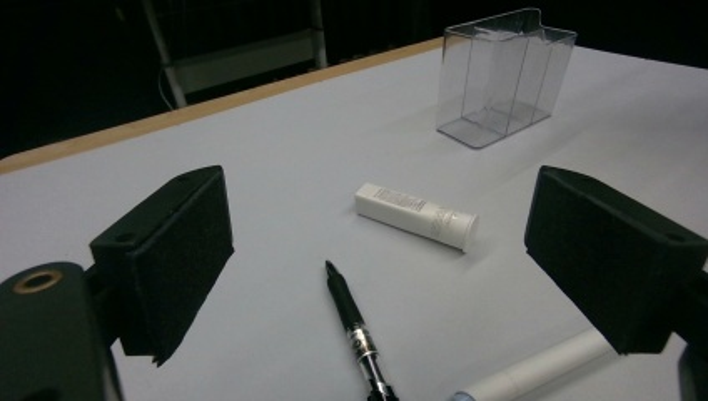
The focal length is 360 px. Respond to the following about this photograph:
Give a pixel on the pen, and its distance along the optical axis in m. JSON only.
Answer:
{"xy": [354, 329], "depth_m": 0.194}

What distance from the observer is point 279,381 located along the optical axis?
18.3 centimetres

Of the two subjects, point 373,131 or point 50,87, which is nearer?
point 373,131

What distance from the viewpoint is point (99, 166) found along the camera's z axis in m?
0.37

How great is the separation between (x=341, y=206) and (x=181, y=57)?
1.72m

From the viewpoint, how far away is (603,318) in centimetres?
7.8

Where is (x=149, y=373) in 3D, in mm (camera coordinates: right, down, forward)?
(-107, 92, 189)

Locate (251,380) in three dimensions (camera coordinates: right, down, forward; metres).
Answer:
(-0.052, 0.092, 0.184)

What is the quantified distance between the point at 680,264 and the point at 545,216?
32mm

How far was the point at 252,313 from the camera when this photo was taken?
216 millimetres

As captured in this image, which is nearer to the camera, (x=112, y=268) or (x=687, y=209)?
(x=112, y=268)

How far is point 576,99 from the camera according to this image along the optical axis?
43.7 centimetres

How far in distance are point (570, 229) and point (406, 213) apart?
169mm

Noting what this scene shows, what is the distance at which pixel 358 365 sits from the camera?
18.9 cm

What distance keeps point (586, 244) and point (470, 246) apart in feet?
0.57

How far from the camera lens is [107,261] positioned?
0.207 ft

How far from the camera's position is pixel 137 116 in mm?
1718
